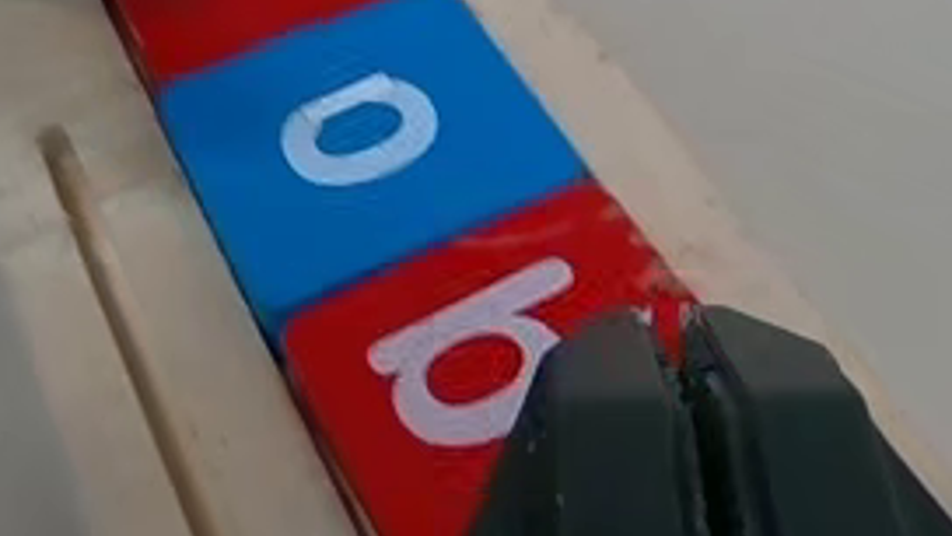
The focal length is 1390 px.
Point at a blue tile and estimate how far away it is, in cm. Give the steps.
Location: (372, 134)
Opposite edges: (209, 214), (509, 63)
Size in pixels = √((509 - 209)² + (214 - 63)²) = 336 px
Physical size ≈ 3.1 cm
Depth = focal length × physical size / size in pixels = 1390 × 3.1 / 336 = 12.8 cm
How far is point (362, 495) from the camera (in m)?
0.104
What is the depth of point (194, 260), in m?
0.125
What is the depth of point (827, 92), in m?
0.139
